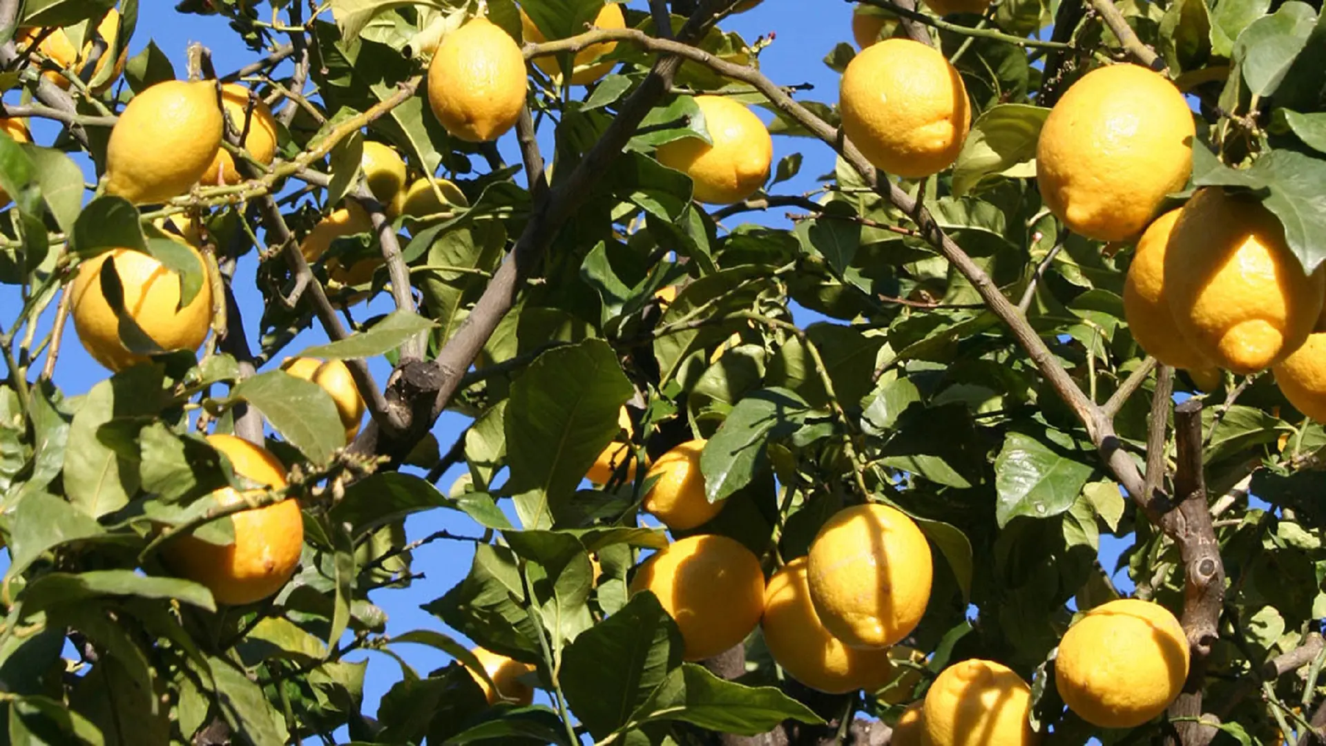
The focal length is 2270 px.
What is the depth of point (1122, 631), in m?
1.077
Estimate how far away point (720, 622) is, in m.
1.203
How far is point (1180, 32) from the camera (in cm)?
106.4
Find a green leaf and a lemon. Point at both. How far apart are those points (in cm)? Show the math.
Green leaf: pixel (719, 704), depth ≈ 110.8 cm
Lemon: pixel (1114, 152), depth ≈ 101.0 cm
Difference across the image ≈ 31.3 cm
Depth difference = 110.8 - 101.0 = 9.8 cm
Total distance = √(difference across the image² + depth difference²) = √(31.3² + 9.8²) = 32.8 cm
